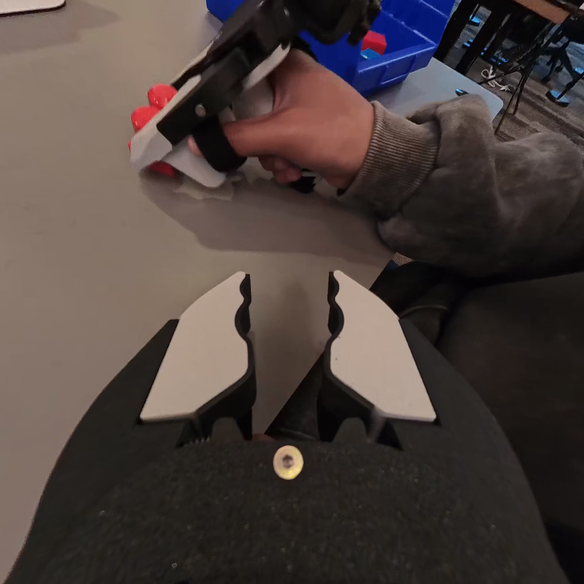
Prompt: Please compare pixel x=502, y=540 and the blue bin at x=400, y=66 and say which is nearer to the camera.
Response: pixel x=502, y=540

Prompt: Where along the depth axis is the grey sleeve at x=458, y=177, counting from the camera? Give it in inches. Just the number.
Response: 6.8

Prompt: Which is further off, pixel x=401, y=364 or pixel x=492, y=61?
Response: pixel x=492, y=61

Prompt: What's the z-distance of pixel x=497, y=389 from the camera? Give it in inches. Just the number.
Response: 6.4

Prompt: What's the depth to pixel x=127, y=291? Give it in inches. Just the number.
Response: 6.7

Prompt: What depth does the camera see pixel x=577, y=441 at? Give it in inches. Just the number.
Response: 4.8

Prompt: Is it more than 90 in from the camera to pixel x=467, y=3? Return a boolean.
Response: false

